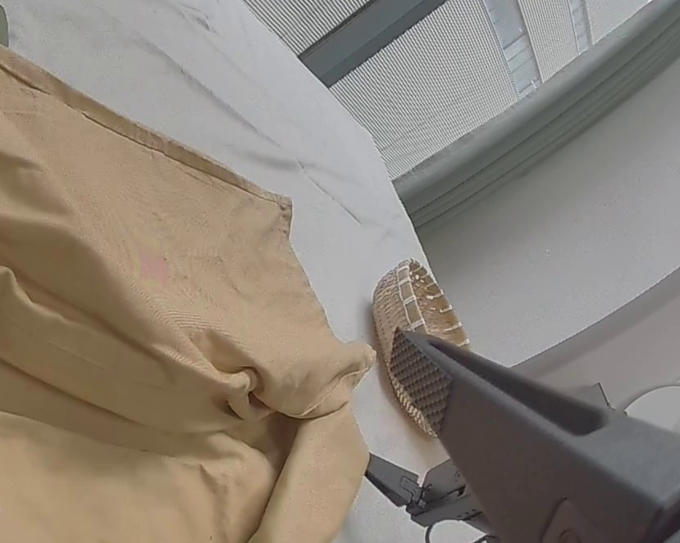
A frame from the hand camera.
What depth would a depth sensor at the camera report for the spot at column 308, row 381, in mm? 313 millimetres or so.
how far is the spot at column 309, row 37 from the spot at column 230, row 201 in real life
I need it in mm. It's about 1178 millimetres.
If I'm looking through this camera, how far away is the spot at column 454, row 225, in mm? 2175 millimetres, roughly.
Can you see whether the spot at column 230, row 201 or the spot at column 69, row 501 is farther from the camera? The spot at column 230, row 201 is deeper.
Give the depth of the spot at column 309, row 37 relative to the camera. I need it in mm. The camera is 1335 millimetres from the spot at column 309, row 37.
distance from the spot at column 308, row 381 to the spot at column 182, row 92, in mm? About 318 millimetres apart.
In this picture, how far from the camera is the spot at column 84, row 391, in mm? Its depth is about 185 millimetres.
